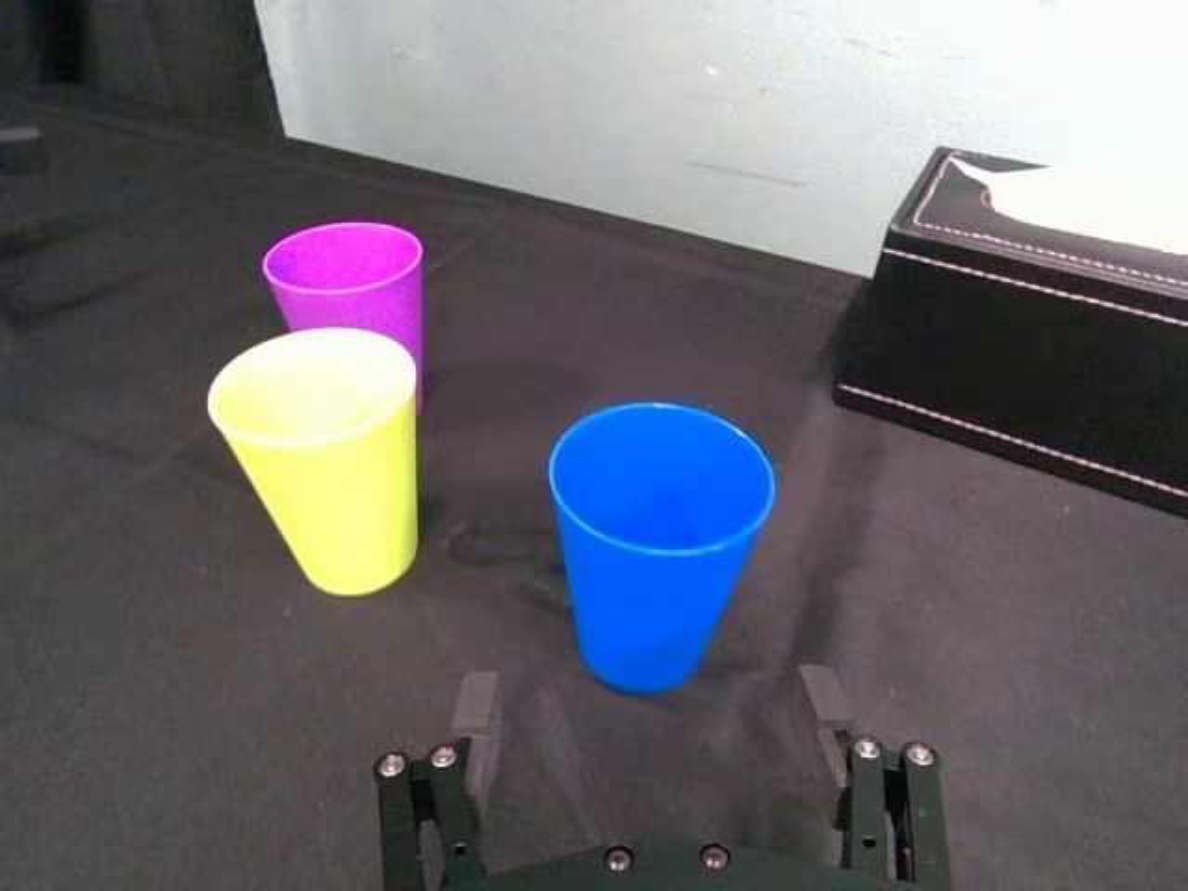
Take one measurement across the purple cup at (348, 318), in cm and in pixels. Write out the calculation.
Actual span ≈ 5.5 cm
Opposite edges: (284, 318), (422, 318)
Span in pixels = 422 - 284 = 138 px
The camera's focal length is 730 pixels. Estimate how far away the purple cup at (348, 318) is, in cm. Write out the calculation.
Depth = focal length × actual span / span in pixels = 730 × 5.5 / 138 = 29.1 cm
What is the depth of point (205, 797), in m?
0.21
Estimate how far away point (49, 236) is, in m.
0.48
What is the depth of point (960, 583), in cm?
28.8
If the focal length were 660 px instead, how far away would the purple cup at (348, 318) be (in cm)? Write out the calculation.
Depth = focal length × actual span / span in pixels = 660 × 5.5 / 138 = 26.3 cm
